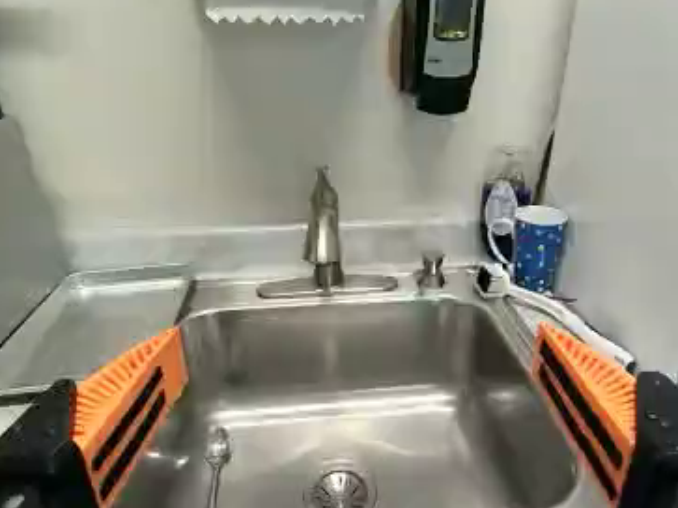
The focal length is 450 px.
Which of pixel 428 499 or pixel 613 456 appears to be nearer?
pixel 613 456

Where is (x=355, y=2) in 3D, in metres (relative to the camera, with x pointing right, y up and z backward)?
(0.022, 0.323, -0.558)

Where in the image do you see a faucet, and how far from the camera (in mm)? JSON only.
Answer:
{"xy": [324, 236], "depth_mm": 575}

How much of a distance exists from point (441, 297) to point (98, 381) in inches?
27.87

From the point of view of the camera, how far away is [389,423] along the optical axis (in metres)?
0.81

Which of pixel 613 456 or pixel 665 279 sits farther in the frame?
pixel 665 279

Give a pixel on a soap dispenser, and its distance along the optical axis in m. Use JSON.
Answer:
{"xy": [451, 0], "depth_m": 0.641}

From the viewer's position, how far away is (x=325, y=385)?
0.85 meters

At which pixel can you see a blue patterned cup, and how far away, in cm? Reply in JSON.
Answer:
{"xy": [538, 253], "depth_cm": 75.1}

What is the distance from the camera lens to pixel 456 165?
860 millimetres

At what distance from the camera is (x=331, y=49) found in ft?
2.47

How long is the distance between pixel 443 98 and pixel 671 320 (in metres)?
0.45

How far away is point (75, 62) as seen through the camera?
74.0 centimetres

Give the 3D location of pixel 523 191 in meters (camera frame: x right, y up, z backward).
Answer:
(0.341, 0.116, -0.807)

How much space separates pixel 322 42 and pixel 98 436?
2.442 feet

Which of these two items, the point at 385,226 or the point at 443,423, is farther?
the point at 385,226

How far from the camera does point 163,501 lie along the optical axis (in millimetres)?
627

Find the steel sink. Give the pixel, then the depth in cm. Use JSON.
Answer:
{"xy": [488, 423], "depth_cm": 73.1}

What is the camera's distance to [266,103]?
789 mm

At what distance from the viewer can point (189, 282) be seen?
862 millimetres

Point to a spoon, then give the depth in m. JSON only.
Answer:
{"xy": [211, 479], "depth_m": 0.728}

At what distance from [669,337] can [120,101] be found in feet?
2.94

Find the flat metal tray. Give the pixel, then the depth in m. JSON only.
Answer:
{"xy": [84, 331], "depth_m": 0.734}
